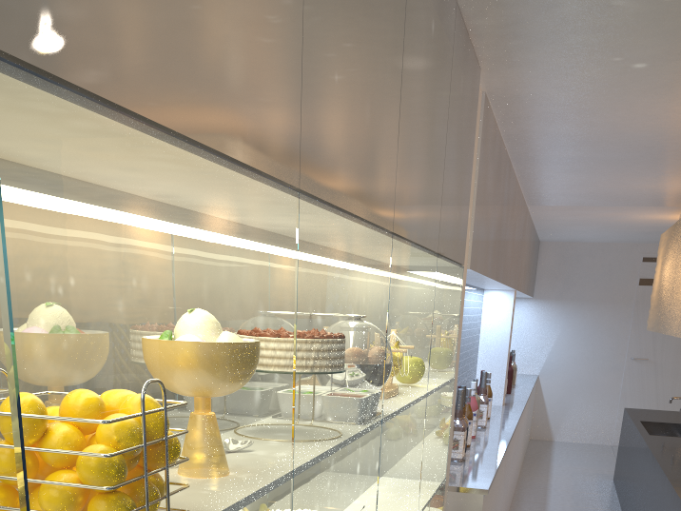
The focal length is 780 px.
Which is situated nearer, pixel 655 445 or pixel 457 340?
pixel 457 340

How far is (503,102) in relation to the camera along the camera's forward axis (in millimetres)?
1898

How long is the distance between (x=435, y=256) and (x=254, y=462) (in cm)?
78

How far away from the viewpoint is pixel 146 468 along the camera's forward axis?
1.32ft

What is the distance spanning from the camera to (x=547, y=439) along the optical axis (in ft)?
17.1

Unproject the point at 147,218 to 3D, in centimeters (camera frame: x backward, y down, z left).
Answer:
(-42, -2, 9)

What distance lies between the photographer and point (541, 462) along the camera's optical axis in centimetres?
438

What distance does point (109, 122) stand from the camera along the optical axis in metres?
0.39

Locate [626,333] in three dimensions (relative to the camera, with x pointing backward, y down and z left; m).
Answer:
(-5.14, 0.47, -1.79)

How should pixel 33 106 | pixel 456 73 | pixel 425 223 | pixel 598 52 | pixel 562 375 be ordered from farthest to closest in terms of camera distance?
pixel 562 375 > pixel 598 52 > pixel 456 73 > pixel 425 223 > pixel 33 106

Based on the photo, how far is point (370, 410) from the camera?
908 mm

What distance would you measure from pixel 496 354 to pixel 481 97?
1812 mm

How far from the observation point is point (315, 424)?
27.5 inches

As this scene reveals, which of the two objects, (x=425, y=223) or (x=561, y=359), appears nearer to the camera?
(x=425, y=223)

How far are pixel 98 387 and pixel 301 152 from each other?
33cm

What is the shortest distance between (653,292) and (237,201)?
356cm

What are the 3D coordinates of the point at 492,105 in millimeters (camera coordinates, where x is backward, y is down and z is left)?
(-1926, -292, -323)

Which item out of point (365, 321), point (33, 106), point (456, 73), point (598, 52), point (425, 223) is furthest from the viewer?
point (598, 52)

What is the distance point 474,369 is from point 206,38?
2.98m

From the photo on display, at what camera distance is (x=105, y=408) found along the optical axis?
369 millimetres

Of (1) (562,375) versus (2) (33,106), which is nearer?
(2) (33,106)

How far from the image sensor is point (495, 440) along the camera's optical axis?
248cm

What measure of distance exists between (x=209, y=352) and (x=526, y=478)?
3.74 meters
